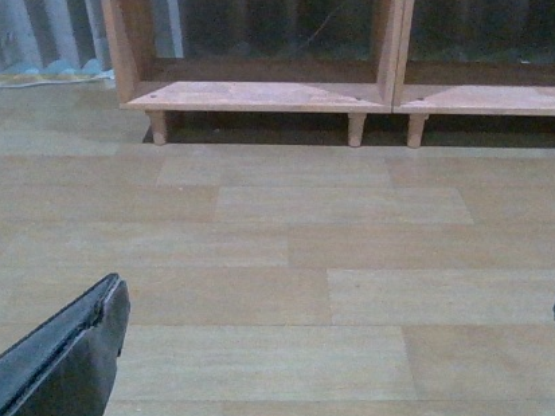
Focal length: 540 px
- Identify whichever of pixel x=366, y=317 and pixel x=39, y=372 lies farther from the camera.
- Pixel x=366, y=317
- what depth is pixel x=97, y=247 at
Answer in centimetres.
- ~94.0cm
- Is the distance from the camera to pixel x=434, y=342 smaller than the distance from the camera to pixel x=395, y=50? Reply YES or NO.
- YES
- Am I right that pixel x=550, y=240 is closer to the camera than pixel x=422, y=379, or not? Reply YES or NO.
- NO
